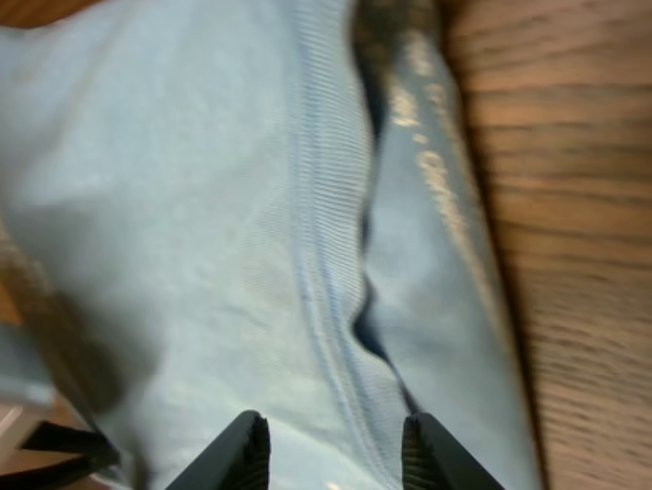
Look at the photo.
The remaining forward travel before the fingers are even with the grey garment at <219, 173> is 84 mm.
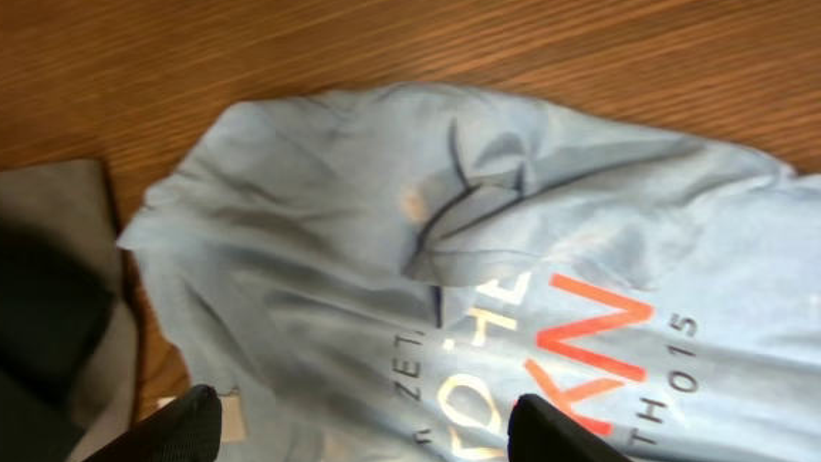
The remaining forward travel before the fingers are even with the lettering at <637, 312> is 135 mm.
